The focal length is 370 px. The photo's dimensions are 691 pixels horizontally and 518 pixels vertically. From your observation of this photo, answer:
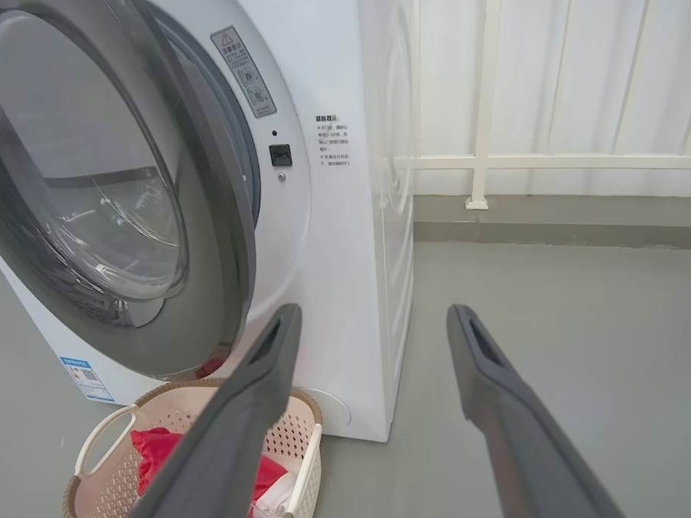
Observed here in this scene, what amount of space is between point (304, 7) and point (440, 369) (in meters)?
0.590

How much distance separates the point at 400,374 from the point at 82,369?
21.27 inches

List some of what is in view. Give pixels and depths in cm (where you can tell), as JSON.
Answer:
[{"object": "white washing machine", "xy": [341, 234], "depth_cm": 37.3}, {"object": "washing machine door", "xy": [223, 234], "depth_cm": 26.3}, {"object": "basket", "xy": [307, 442]}, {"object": "white railing", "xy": [483, 162], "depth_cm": 101.3}]

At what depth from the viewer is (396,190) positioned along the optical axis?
0.484 metres

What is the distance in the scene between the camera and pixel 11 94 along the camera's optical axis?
383 millimetres

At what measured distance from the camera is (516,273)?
0.900 meters

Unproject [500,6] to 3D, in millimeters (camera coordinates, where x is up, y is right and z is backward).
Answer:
(600, 365, -833)

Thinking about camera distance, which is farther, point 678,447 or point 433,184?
point 433,184

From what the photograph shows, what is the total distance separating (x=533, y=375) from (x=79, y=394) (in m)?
0.852

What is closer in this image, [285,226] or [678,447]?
[285,226]

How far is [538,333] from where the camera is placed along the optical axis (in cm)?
71.7

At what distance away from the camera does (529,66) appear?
944 millimetres

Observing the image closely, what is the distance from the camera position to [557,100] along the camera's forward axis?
0.948 metres

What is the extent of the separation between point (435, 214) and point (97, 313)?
858 mm

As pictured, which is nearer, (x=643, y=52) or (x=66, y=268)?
(x=66, y=268)

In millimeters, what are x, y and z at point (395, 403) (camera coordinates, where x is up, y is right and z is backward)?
(-233, 80, -590)

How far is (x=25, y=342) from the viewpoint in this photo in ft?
2.915

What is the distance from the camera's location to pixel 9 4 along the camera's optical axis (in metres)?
0.310
